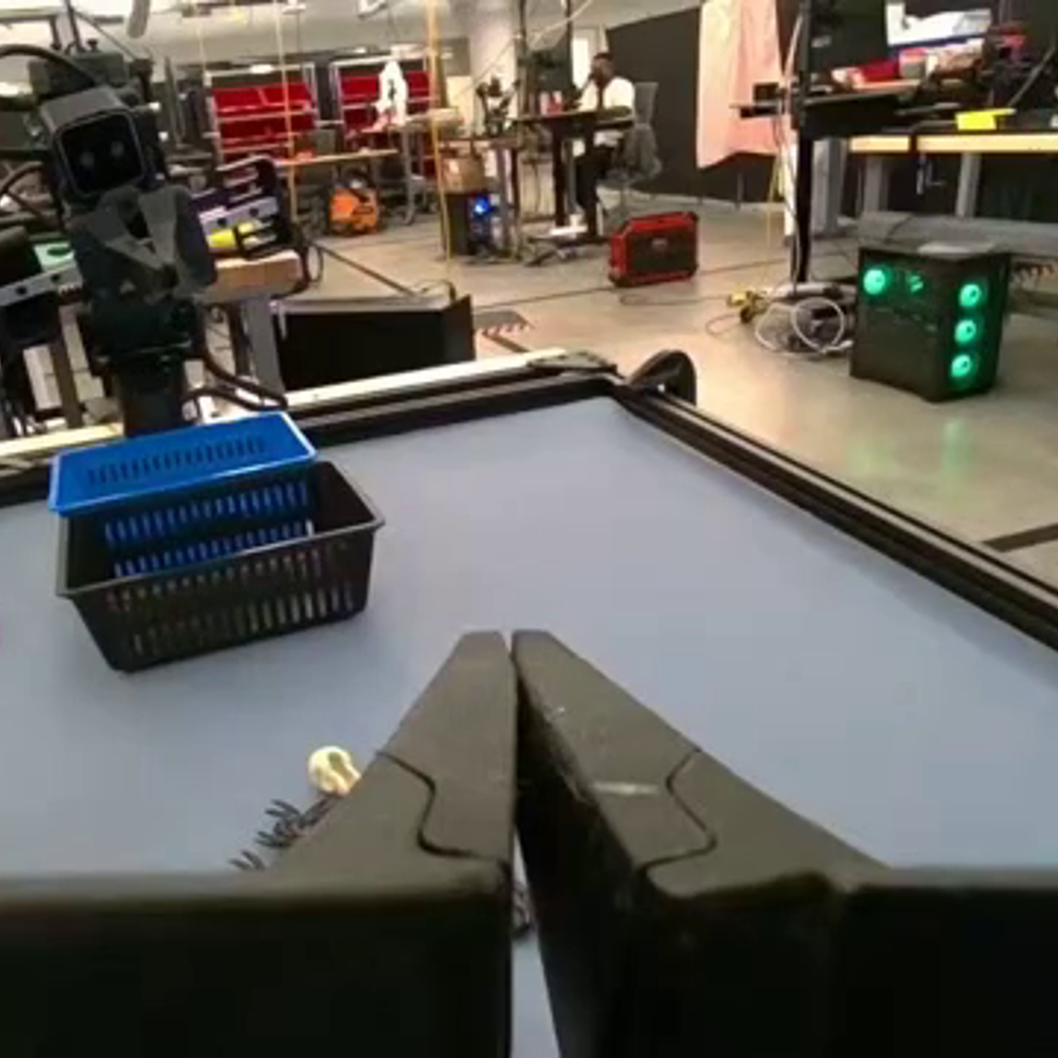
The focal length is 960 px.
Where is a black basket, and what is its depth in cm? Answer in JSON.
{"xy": [166, 615], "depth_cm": 44.9}
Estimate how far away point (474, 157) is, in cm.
424.5
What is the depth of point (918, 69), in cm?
314.4
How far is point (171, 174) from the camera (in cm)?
57.3
